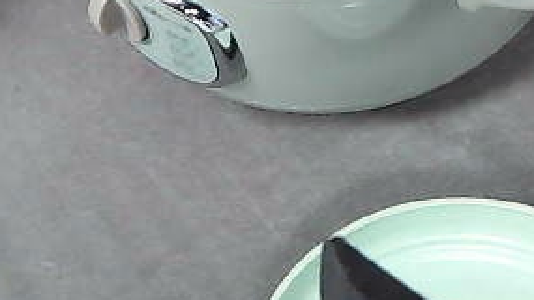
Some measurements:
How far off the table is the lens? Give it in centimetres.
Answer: 41.6 cm.
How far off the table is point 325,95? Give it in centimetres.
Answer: 5.3 cm.
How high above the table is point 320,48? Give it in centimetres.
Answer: 9.3 cm.
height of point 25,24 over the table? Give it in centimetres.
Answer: 0.0 cm.
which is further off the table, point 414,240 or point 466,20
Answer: Point 466,20.
